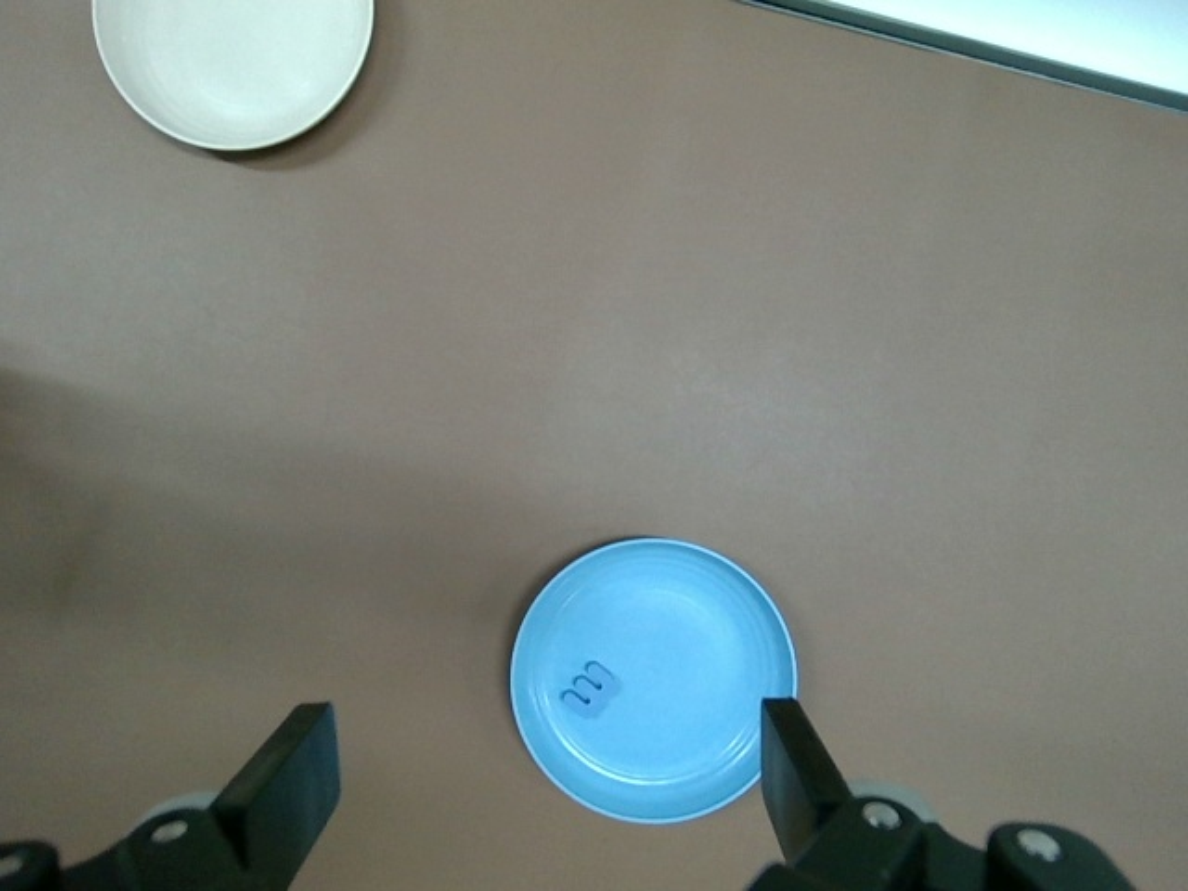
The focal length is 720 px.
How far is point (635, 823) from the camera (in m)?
0.491
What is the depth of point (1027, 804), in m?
0.509
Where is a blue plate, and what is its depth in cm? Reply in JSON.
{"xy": [687, 745], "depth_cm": 50.7}
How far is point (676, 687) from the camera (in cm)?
50.9
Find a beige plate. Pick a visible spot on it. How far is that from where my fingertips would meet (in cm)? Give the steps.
Where the fingertips would meet: pixel (550, 710), depth ≈ 16.4 cm
Beige plate: pixel (232, 64), depth ≈ 51.6 cm
Forward = object depth - fingertip depth = 51.6 - 16.4 = 35.2 cm
Right of the fingertips ≈ -25.4 cm
Down from the fingertips ≈ -33.9 cm
Straight-line distance = sqrt(forward^2 + right^2 + down^2) = sqrt(35.2^2 + (-25.4)^2 + (-33.9)^2) = 55.1 cm
